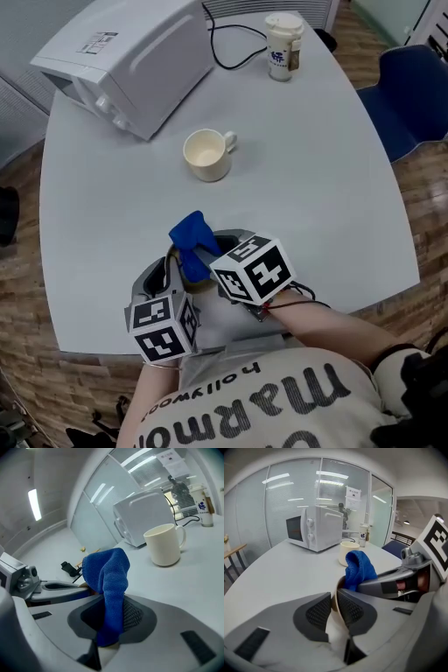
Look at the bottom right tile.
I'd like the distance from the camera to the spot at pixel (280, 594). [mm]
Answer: It's 141 millimeters away.
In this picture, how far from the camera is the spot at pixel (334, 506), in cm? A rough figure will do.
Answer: 102 centimeters or so.
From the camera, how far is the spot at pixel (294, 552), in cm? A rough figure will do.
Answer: 37 centimeters or so.
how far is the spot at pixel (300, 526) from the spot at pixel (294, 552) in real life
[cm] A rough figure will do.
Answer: Estimated: 17 centimeters.
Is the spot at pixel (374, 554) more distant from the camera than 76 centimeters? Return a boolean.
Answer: false
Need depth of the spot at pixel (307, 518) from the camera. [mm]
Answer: About 293 millimeters.
